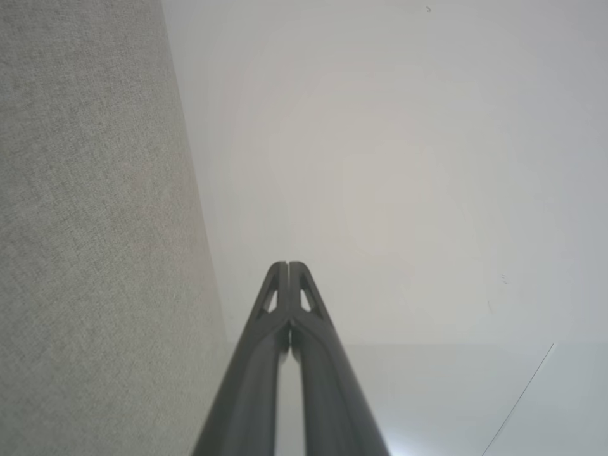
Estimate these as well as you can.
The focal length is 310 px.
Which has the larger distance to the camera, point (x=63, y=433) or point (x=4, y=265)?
It's point (x=63, y=433).
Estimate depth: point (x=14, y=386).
I'd estimate 13.8 cm.
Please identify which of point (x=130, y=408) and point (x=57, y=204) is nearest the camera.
It looks like point (x=57, y=204) is nearer.
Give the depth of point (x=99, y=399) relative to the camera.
It's roughly 19.6 cm from the lens.
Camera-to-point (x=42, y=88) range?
15.2 cm from the camera.
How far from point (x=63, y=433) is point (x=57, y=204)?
13.0 cm or so.
